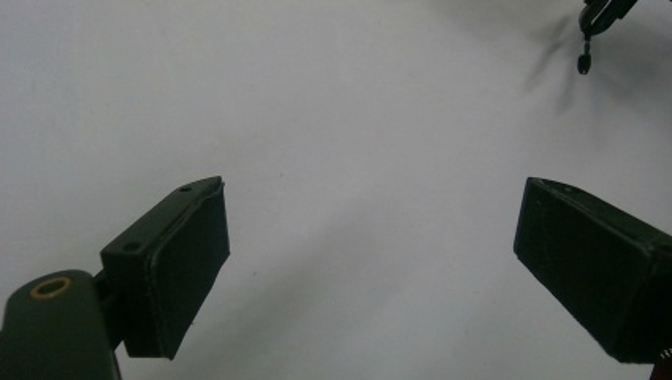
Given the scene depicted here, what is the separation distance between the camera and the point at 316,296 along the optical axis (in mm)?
148

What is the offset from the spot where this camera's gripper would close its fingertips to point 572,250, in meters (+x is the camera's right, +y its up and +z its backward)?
(0.045, -0.007, 0.034)

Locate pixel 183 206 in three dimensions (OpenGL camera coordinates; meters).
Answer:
(-0.035, -0.004, -0.079)

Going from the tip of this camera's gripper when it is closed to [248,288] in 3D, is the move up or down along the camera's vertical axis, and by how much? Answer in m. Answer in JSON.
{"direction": "down", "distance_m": 0.034}

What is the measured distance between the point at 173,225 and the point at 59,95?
155 millimetres

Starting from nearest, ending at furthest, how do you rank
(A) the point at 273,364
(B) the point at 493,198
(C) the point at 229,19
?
(A) the point at 273,364, (B) the point at 493,198, (C) the point at 229,19

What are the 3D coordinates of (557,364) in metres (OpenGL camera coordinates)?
(0.100, -0.079, -0.155)

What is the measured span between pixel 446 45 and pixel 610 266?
25.1 centimetres

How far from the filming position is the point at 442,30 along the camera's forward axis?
0.290 metres

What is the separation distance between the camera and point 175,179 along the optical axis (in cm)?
16.1

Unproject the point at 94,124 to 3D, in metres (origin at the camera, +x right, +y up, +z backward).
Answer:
(-0.119, 0.032, -0.167)

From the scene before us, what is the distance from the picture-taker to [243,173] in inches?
6.81

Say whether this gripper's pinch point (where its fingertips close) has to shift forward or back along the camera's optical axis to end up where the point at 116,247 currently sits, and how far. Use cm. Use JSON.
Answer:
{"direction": "back", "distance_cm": 5.0}

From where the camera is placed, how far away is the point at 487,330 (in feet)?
0.515

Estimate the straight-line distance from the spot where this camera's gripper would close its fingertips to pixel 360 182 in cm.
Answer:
7.4

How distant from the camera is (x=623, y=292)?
2.64 inches

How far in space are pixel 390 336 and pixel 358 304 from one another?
0.018m

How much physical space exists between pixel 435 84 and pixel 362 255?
5.84 inches

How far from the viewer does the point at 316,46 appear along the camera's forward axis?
24.1 centimetres

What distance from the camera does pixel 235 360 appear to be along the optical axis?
0.128m

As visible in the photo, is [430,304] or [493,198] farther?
[493,198]

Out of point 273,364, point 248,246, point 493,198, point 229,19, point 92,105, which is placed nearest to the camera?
point 273,364

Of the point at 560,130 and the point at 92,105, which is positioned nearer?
the point at 92,105

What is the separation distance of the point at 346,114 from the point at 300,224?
8.1cm

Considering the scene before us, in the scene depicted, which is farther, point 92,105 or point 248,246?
point 92,105

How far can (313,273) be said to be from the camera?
0.153 meters

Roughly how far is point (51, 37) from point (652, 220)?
379mm
